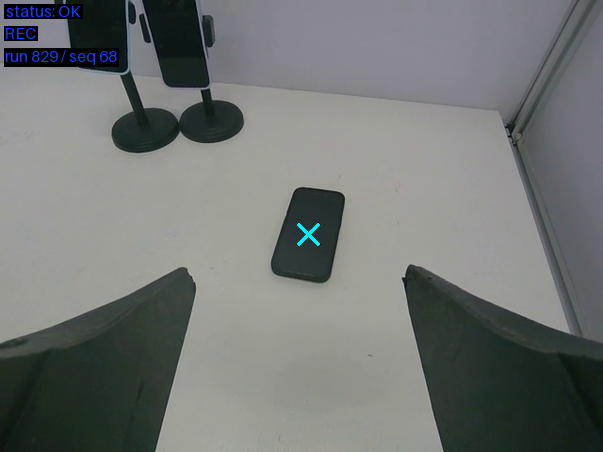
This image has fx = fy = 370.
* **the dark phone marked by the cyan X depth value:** 19.0 in.
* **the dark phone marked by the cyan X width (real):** 3.0 in.
